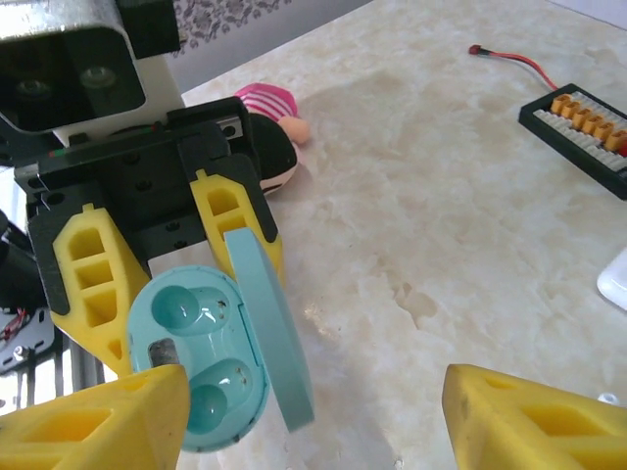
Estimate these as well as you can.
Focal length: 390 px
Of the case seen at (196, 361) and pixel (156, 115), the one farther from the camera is pixel (156, 115).
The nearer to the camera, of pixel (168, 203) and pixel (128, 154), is pixel (128, 154).
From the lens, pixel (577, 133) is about 382mm away.
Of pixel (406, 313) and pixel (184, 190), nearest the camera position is pixel (184, 190).
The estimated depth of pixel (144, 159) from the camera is 159mm.
